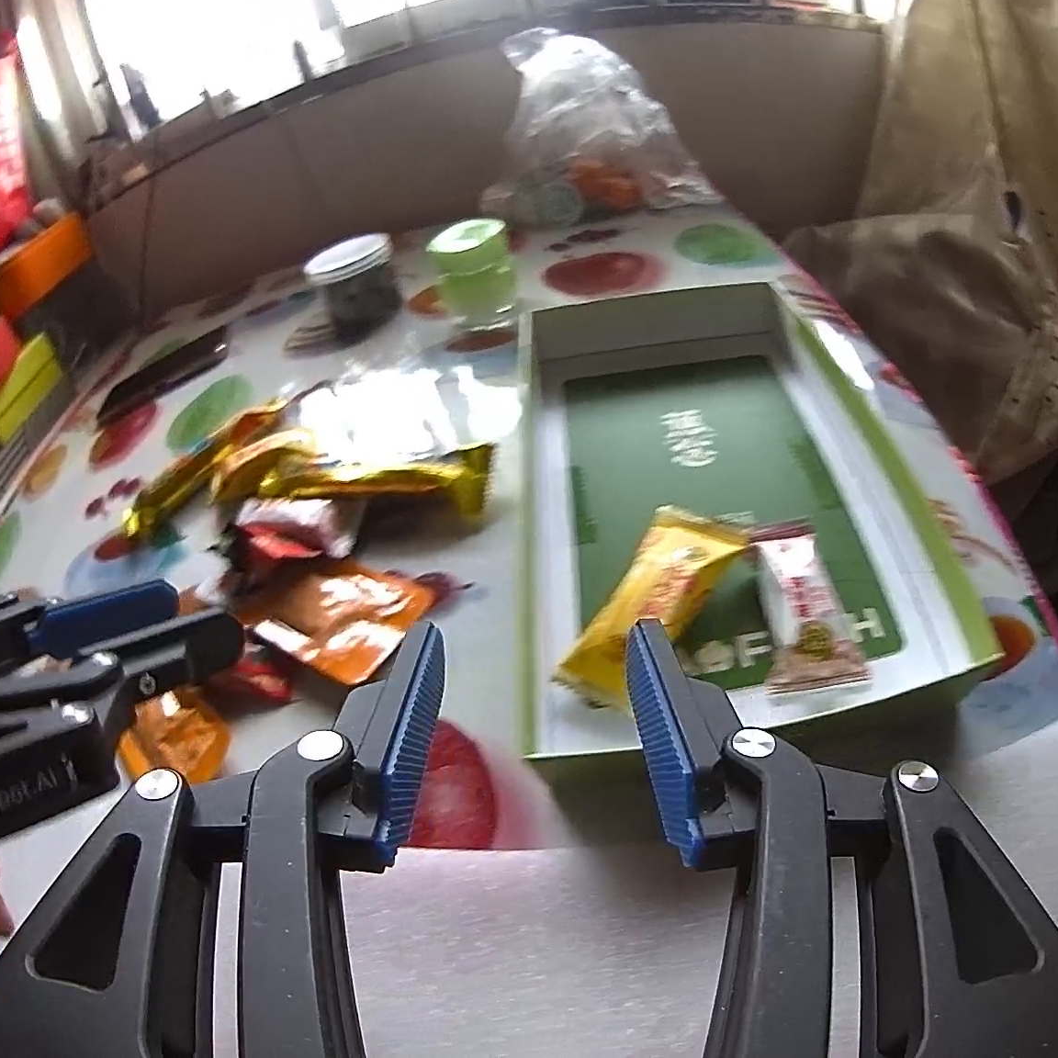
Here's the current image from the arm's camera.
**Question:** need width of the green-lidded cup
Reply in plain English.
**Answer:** From the image, the width of the green-lidded cup is estimated at 54 millimetres.

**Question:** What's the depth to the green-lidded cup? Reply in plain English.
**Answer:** The camera is separated from the green-lidded cup by 353 millimetres.

